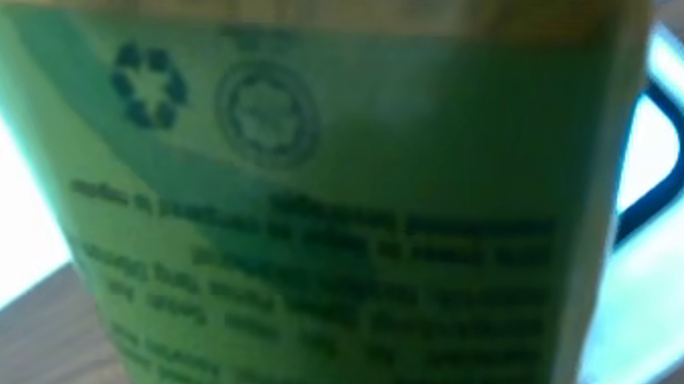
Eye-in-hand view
the depth at the spot at pixel (x=654, y=172) in cm?
14.0
What is the depth value of the spot at pixel (x=231, y=362) in cm?
5.7
what is distance of the spot at pixel (x=660, y=205) to the camera
Answer in cm.
13.9
The spot at pixel (x=7, y=223): how much farther than the spot at pixel (x=648, y=257) in cm?
18.2
how far the spot at pixel (x=7, y=223) from the spot at pixel (x=632, y=255)
Answer in cm.
29.0
Is the spot at pixel (x=31, y=235) out past 63 cm from the camera?
No
